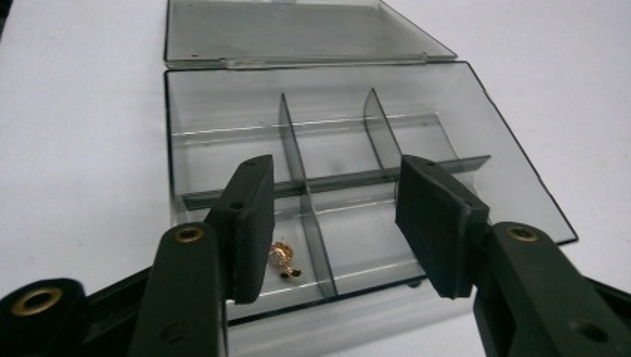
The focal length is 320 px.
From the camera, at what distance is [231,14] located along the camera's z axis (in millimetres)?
247

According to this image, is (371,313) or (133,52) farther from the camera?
(133,52)

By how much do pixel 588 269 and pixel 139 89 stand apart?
0.306 metres

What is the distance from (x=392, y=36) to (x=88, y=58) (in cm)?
21.1

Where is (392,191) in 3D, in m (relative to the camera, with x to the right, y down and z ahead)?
(0.048, 0.008, 0.199)

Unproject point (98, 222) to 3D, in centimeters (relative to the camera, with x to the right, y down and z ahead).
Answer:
(-11.0, 2.3, 16.4)

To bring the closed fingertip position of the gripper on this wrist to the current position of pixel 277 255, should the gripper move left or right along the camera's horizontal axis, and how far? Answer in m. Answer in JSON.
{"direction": "left", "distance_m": 0.030}

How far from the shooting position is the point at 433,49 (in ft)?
0.720

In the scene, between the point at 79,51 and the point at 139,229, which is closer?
the point at 139,229

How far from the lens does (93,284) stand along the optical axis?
0.150m

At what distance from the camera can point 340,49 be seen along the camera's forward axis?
20.8cm

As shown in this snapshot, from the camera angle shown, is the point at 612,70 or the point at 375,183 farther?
the point at 612,70

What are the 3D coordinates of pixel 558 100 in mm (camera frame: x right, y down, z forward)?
(208, -66, 271)

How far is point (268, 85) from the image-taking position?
0.187 metres

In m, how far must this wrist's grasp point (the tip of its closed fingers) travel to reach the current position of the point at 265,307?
0.080

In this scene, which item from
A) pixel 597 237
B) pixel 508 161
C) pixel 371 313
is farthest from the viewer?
pixel 597 237

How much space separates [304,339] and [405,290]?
59 millimetres

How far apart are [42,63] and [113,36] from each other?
1.84 inches

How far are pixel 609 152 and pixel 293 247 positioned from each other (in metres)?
0.257

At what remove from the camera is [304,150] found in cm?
20.4

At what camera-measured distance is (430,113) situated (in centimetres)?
23.8

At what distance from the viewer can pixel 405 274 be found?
6.95 inches

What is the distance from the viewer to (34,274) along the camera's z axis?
0.148 metres

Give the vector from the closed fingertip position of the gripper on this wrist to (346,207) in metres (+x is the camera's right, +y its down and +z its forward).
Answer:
(0.008, 0.011, 0.077)

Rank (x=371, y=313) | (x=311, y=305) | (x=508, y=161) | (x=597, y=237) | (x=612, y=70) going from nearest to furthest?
1. (x=311, y=305)
2. (x=371, y=313)
3. (x=508, y=161)
4. (x=597, y=237)
5. (x=612, y=70)

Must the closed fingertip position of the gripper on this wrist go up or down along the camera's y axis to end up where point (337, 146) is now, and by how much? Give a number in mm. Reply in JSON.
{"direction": "up", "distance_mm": 27}

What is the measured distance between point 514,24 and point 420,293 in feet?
0.986
